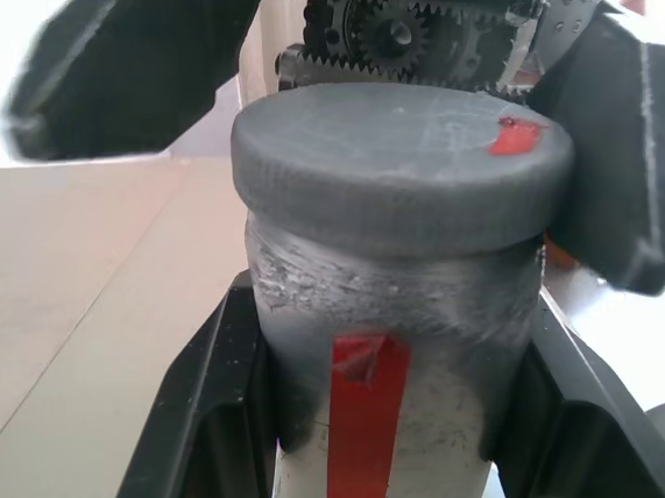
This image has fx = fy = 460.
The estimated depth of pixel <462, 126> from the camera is 6 cm.
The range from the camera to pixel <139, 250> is 47 cm.
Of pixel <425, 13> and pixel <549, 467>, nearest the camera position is pixel <549, 467>.
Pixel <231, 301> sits 7 cm from the camera.
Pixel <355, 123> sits 6 cm from the camera.
